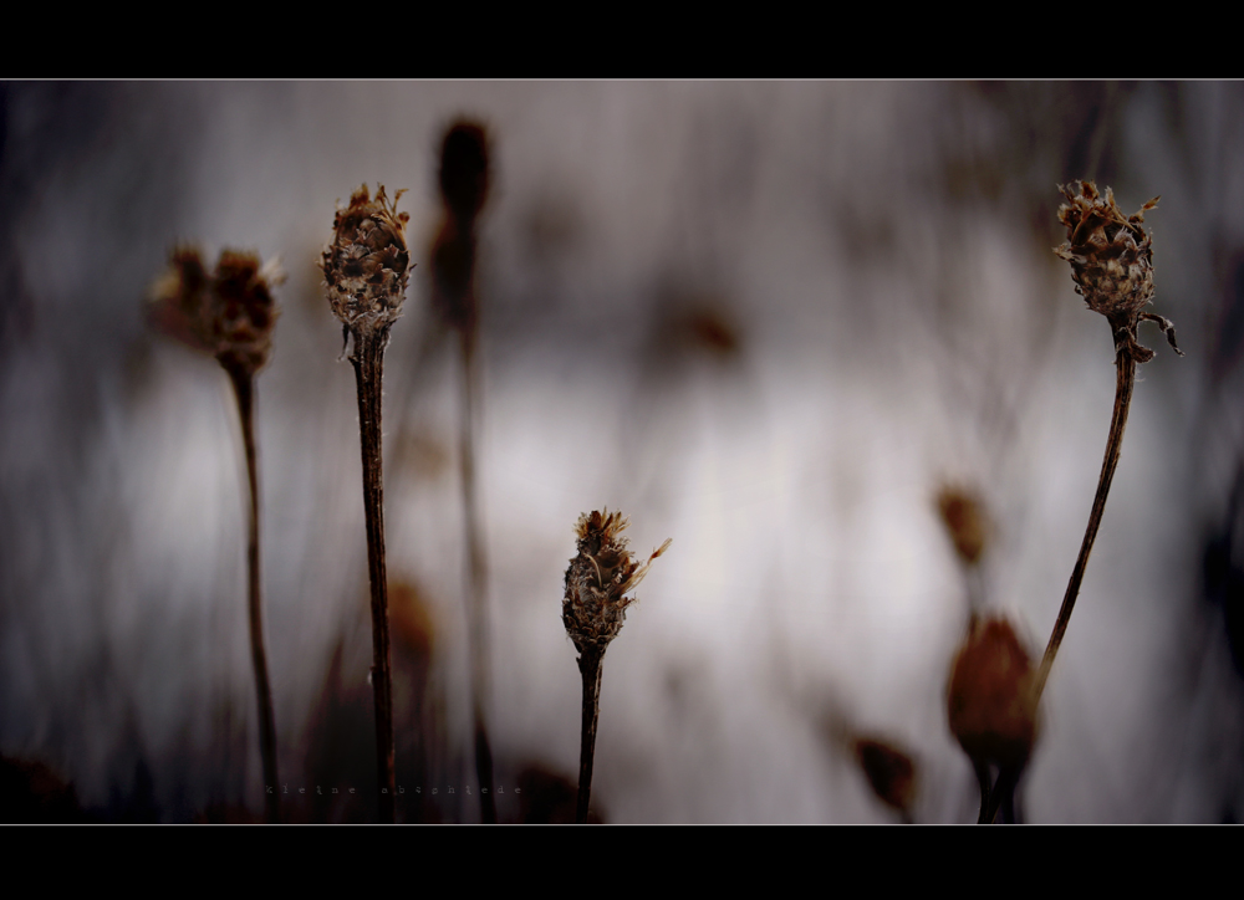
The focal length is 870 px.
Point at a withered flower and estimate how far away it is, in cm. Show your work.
Position in the image: (370, 323)
Endpoints: (365, 184), (385, 821)
Apparent span = √((385 − 365)² + (821 − 184)²) = 637 px
Physical span ≈ 9.4 cm
Depth = focal length × physical span ÷ apparent span = 870 × 9.4 ÷ 637 = 12.8 cm
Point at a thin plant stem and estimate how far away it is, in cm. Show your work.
Position in the image: (474, 574)
Endpoints: (463, 328), (485, 821)
Apparent span = √((485 − 463)² + (821 − 328)²) = 493 px
Physical span ≈ 8.4 cm
Depth = focal length × physical span ÷ apparent span = 870 × 8.4 ÷ 493 = 14.8 cm
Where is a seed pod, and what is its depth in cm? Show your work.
Position in the image: (1111, 262)
Endpoints: (1079, 182), (1148, 359)
Apparent span = √((1148 − 1079)² + (359 − 182)²) = 190 px
Physical span ≈ 3.1 cm
Depth = focal length × physical span ÷ apparent span = 870 × 3.1 ÷ 190 = 14.2 cm
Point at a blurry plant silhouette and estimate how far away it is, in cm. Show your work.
Position in the image: (467, 330)
Endpoints: (457, 126), (487, 822)
Apparent span = √((487 − 457)² + (822 − 126)²) = 697 px
Physical span ≈ 11.9 cm
Depth = focal length × physical span ÷ apparent span = 870 × 11.9 ÷ 697 = 14.9 cm
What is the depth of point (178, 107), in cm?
15.0
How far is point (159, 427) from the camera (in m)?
0.149
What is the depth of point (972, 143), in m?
0.151
